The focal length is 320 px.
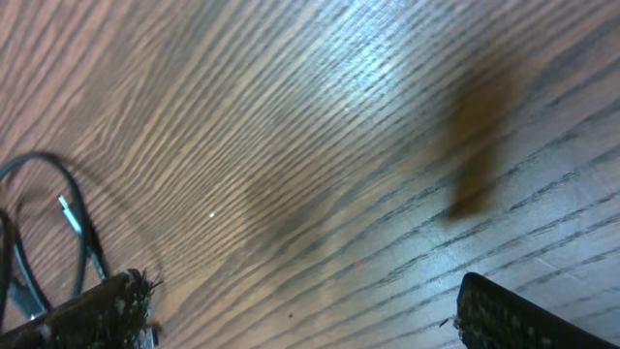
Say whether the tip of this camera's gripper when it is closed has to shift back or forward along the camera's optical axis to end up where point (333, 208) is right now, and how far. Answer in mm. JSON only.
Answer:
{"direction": "forward", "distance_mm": 35}

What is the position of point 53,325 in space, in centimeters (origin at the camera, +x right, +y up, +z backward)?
(-5.0, -3.0, -6.2)

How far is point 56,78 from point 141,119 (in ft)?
0.18

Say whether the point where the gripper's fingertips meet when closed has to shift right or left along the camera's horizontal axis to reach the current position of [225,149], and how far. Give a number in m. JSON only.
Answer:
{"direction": "left", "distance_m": 0.036}

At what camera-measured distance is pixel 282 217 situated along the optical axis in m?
0.14

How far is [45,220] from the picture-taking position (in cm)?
20.3

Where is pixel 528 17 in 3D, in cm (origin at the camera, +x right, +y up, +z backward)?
(6.3, 4.4, -8.9)

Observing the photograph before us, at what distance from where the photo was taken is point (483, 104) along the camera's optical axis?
0.10 metres

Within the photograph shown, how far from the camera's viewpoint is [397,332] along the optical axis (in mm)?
141

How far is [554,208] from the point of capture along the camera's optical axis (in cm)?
10.3

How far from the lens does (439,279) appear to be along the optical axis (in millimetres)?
125

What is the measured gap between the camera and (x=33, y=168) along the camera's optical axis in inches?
7.44

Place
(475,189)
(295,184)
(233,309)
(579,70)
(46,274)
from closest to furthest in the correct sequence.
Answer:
(579,70), (475,189), (295,184), (233,309), (46,274)

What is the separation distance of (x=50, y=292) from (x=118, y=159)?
153 mm

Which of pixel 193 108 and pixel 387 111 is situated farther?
pixel 193 108

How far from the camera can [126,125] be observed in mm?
152

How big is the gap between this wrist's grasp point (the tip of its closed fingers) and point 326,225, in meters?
0.04

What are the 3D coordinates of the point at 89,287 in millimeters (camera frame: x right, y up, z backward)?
(-149, -78, -213)

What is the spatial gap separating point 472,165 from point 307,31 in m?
0.07

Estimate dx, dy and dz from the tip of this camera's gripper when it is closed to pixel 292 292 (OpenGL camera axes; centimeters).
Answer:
(-0.7, -2.3, -5.8)

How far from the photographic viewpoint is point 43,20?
0.15 m

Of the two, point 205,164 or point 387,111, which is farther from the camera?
point 205,164

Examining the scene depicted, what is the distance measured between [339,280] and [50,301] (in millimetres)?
237

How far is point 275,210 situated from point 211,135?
44 mm

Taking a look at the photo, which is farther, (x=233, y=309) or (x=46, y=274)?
(x=46, y=274)

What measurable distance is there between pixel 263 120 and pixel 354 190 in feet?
0.15

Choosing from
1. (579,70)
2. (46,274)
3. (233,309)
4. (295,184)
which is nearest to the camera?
(579,70)
